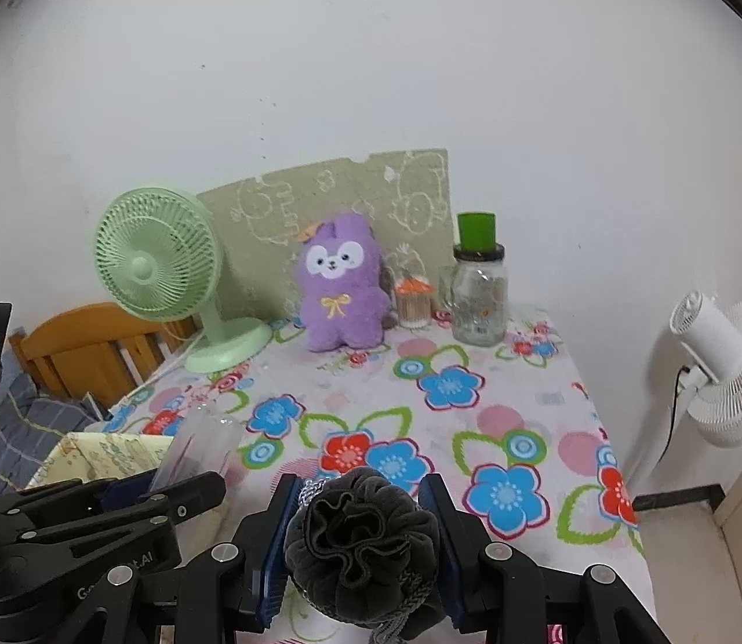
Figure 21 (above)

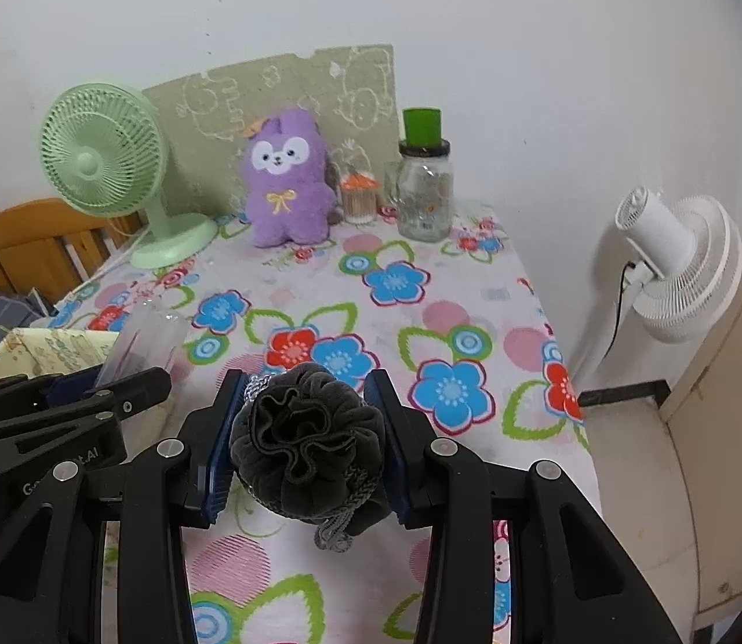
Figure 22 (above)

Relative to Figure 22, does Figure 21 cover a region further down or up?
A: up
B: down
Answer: A
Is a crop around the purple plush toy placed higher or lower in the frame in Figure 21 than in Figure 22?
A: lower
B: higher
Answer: A
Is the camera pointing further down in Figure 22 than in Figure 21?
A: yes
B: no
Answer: A
